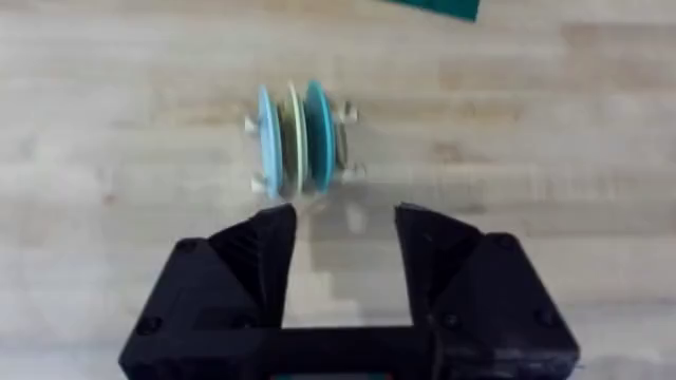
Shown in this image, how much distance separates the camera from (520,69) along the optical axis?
0.476 meters

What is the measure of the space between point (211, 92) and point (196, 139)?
0.058 m

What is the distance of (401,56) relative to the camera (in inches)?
18.40

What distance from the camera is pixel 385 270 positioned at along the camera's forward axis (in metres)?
0.440

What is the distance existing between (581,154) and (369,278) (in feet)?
0.983

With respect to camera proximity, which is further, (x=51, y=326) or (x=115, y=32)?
(x=115, y=32)

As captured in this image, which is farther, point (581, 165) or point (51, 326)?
point (581, 165)

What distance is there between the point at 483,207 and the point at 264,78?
0.298 meters

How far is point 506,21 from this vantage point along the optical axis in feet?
1.581

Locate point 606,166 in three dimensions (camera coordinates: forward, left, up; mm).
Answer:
(471, -323, 22)

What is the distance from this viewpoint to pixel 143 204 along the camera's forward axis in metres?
0.428

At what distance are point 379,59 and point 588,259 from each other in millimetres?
345

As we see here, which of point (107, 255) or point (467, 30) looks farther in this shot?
point (467, 30)

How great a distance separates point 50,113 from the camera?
431 mm

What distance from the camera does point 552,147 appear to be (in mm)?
469

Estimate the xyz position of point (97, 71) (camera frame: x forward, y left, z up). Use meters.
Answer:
(0.440, 0.279, 0.130)

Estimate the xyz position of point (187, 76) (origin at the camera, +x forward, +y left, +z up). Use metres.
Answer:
(0.447, 0.179, 0.125)

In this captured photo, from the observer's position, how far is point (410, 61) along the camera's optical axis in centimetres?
46.7

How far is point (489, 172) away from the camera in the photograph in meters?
0.460

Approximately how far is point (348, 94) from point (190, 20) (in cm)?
20.4

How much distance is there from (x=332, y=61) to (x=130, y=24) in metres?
0.238
